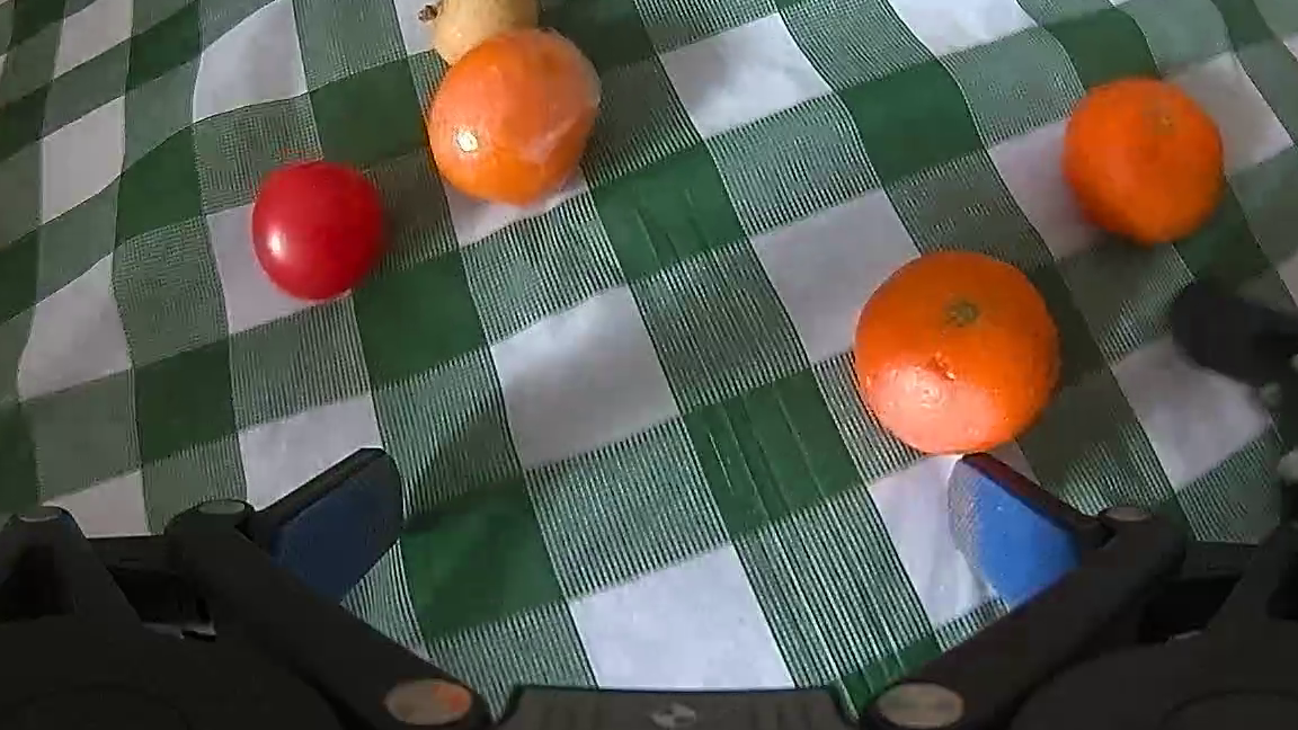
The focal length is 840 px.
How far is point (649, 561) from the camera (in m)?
0.14
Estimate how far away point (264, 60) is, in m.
0.20
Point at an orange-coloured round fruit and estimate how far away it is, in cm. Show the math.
Position in the image: (957, 340)
Edge pixels: (956, 251), (956, 453)
Span in the image = 453 - 251 = 202 px
Actual span ~ 3.5 cm
Distance from the camera = focal length * actual span / span in the image = 840 * 3.5 / 202 = 14.6 cm
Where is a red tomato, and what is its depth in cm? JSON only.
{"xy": [318, 213], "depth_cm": 16.2}
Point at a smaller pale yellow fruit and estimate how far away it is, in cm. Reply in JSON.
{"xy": [480, 5], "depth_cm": 18.2}
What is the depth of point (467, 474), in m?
0.15
